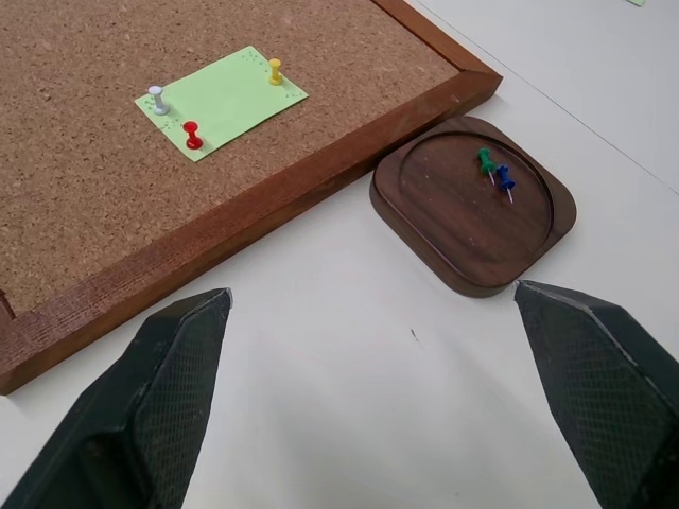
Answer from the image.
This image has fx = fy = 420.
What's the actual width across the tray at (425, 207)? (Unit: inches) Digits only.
3.4
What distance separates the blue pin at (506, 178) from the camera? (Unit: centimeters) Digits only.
21.5
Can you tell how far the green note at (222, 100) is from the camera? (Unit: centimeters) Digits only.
21.9
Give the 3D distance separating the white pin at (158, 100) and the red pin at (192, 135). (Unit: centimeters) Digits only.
2.9
